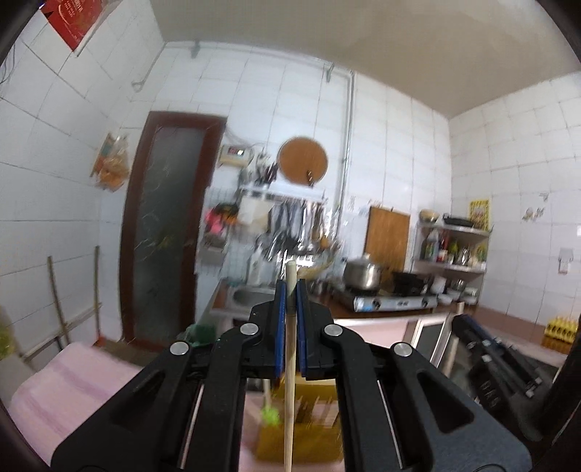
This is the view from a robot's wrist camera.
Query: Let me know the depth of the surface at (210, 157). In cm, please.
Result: ~145.1 cm
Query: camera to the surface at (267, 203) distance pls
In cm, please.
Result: ~143.2 cm
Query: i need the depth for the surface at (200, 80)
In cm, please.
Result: ~140.1 cm
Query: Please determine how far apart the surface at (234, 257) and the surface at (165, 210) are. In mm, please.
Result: ~606 mm
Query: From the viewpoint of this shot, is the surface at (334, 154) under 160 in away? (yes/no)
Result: yes
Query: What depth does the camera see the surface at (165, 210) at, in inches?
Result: ~55.5 in
